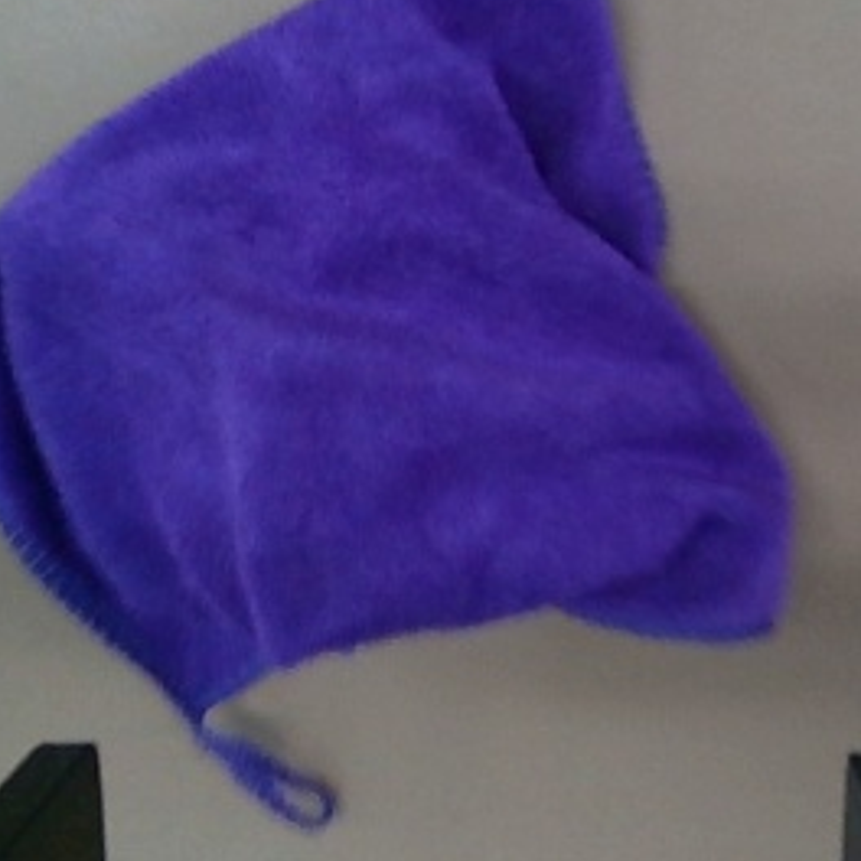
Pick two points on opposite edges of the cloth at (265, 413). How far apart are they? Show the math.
Real span ≈ 18.0 cm
Opposite edges: (0, 527), (663, 244)
Span in pixels = sqrt((663 - 0)^2 + (527 - 244)^2) = 721 px
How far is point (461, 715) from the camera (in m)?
0.337
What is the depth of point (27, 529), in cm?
31.6
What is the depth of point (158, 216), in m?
0.289
